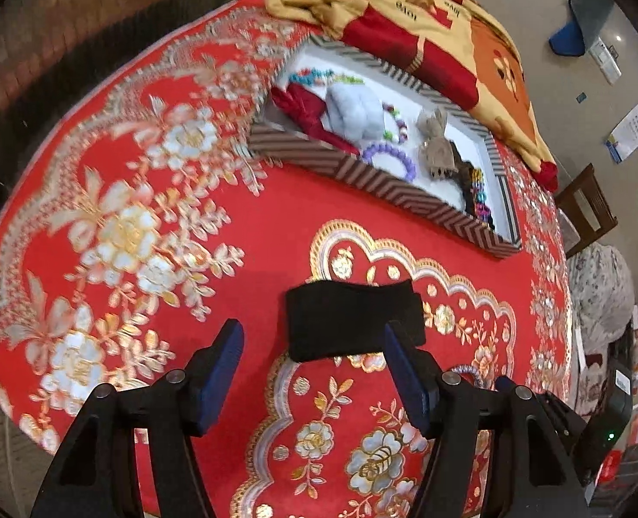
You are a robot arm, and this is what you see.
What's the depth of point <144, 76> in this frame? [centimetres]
Around 20.3 centimetres.
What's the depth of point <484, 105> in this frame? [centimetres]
Around 37.3 centimetres.
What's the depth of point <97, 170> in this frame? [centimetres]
Around 15.8 centimetres.
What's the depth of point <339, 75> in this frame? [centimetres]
Around 28.6 centimetres.
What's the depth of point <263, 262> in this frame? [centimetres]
Around 18.5 centimetres.
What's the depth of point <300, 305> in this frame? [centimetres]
Around 16.6 centimetres.
